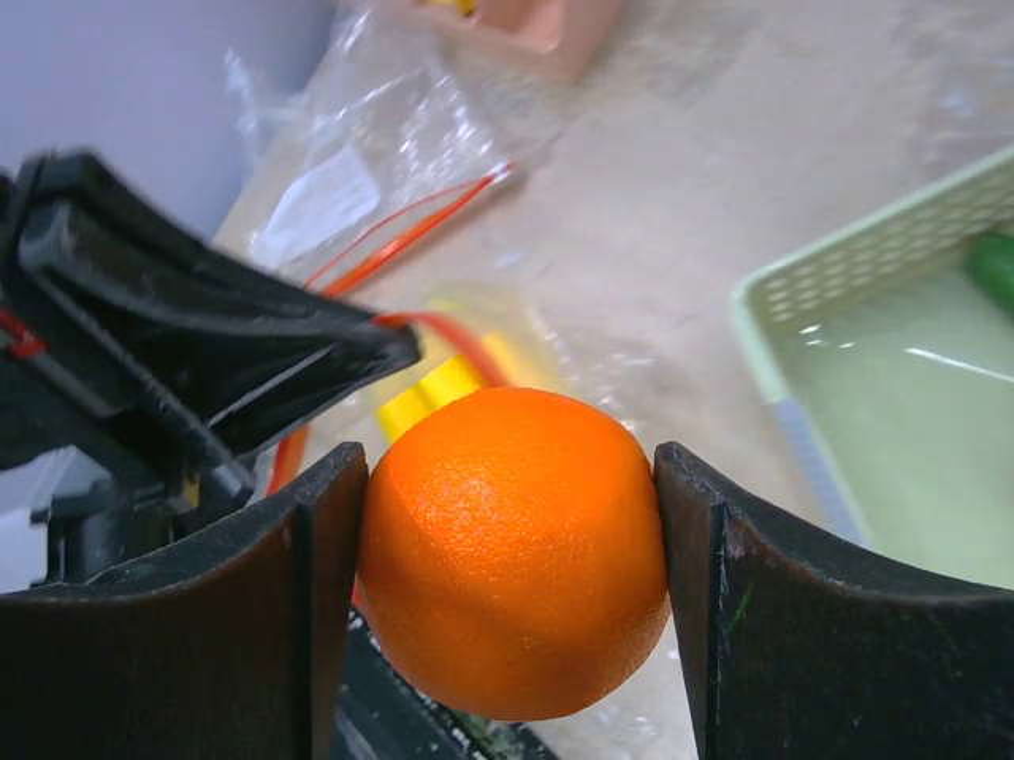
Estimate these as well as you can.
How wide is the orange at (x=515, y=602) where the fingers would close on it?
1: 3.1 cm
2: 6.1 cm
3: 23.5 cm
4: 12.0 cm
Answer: 2
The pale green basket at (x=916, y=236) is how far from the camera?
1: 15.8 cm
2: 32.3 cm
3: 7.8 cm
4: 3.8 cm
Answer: 2
